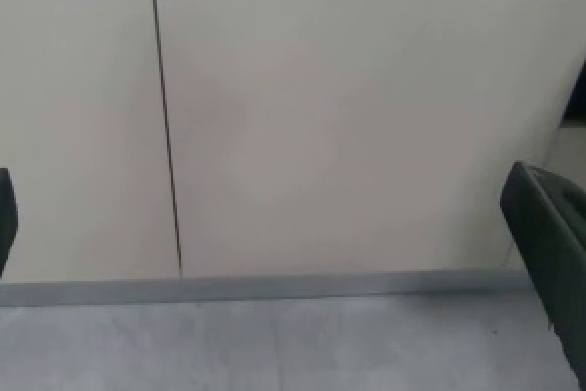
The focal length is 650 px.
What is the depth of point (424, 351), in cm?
88.4
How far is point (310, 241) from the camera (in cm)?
80.6
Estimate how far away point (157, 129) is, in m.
0.67
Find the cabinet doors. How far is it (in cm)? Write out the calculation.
Position in the image: (378, 31)
Edge pixels: (165, 62), (580, 62)
Size in pixels = 580 − 165 = 415 px
Actual size ≈ 40.7 cm
Distance from the camera = focal length × actual size ÷ size in pixels = 650 × 40.7 ÷ 415 = 63.7 cm
